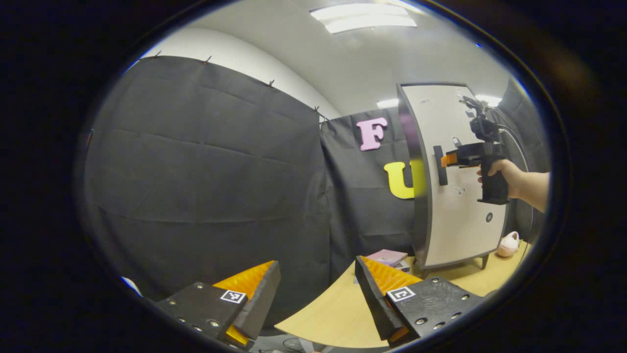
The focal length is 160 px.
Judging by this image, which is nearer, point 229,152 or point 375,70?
point 229,152

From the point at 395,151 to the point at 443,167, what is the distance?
30.50 inches

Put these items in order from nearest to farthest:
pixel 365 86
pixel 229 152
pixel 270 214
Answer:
pixel 229 152 → pixel 270 214 → pixel 365 86

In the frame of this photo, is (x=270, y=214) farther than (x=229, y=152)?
Yes

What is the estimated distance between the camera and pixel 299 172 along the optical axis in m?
1.130

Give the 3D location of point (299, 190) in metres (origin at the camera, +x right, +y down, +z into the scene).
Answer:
(-0.094, 0.090, 1.088)

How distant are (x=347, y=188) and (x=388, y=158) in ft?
1.348

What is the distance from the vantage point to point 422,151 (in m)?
0.423

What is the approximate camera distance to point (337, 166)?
1248 mm

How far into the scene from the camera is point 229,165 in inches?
28.59

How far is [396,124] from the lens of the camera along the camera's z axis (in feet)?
3.683

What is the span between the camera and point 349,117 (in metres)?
1.398

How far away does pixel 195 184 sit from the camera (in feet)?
1.872

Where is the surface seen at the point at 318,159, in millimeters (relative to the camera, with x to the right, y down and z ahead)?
(54, -195, 1371)

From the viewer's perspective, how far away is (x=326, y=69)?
200.5 cm

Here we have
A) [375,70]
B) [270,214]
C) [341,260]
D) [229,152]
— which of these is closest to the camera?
[229,152]

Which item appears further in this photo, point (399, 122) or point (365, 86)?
point (365, 86)

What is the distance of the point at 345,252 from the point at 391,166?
812mm

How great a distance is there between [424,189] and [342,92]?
9.671 feet

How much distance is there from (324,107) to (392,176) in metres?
2.097

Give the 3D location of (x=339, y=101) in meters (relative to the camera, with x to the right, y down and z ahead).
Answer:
(0.576, -1.870, 2.915)

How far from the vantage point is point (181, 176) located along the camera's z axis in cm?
51.9

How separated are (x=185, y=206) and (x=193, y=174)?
17.3cm
